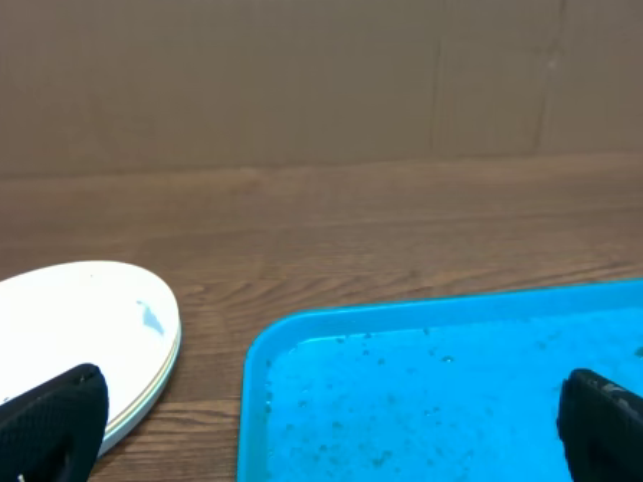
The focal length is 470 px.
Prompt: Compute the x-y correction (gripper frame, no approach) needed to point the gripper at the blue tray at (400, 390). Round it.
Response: 4 cm to the right / 15 cm down

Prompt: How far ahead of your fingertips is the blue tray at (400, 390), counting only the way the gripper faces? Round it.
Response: 15 cm

